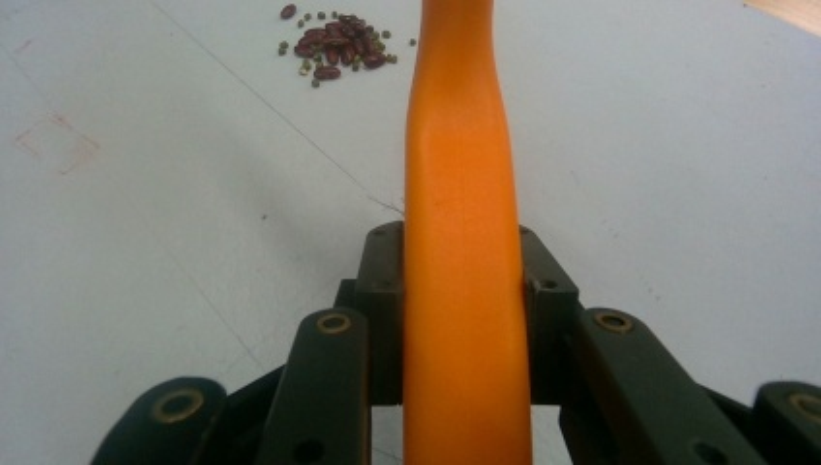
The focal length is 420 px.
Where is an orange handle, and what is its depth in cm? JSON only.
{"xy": [465, 340], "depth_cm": 7.4}
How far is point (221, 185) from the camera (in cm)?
22.2
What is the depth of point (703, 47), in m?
0.279
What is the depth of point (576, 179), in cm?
22.8
